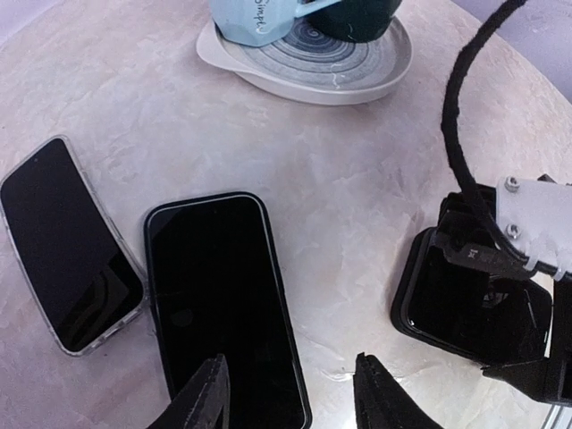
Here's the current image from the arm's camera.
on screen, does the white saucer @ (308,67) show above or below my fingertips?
Above.

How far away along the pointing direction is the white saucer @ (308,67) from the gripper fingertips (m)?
0.206m.

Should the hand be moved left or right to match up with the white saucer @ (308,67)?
Right.

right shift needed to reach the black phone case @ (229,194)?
No.

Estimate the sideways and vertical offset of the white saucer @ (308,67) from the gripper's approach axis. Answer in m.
0.018m right, 0.090m up.

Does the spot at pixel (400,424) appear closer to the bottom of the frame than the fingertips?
Yes.

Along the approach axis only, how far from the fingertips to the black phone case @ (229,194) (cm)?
11.5cm.

